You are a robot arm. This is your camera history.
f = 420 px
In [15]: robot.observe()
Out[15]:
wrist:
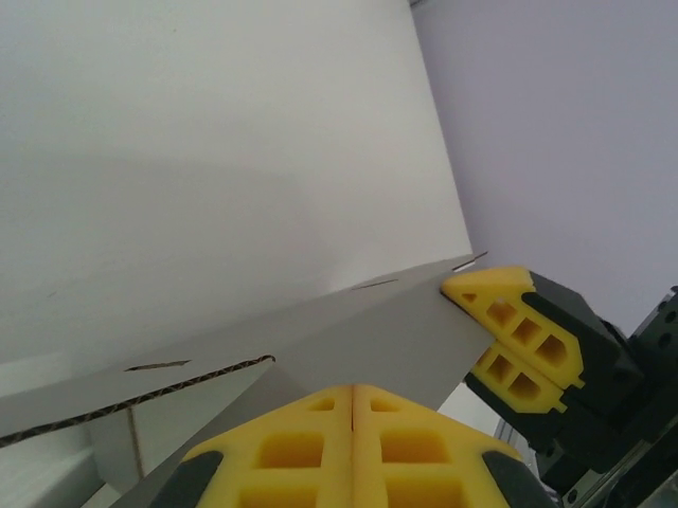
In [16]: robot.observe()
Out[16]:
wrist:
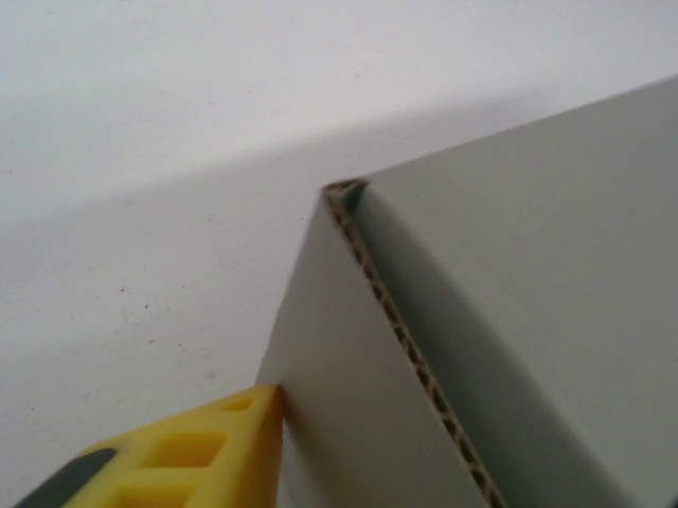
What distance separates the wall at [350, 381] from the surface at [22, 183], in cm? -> ~13.6 cm
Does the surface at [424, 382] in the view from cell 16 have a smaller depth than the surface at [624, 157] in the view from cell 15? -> Yes
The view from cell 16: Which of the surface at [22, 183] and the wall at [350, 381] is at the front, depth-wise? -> The wall at [350, 381]
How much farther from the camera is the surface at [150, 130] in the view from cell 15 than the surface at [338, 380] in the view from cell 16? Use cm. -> 14.6 cm
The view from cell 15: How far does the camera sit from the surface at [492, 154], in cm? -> ~71.1 cm
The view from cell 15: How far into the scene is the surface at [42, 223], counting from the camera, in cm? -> ~17.2 cm
